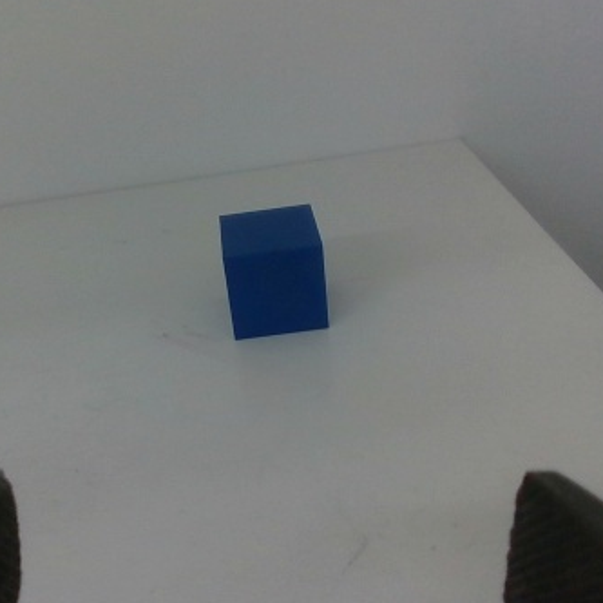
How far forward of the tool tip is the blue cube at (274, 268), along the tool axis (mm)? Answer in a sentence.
In the pointing direction, the distance still to close between the jaws and the blue cube at (274, 268) is 292 mm.
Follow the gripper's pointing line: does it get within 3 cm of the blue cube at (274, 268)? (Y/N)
N
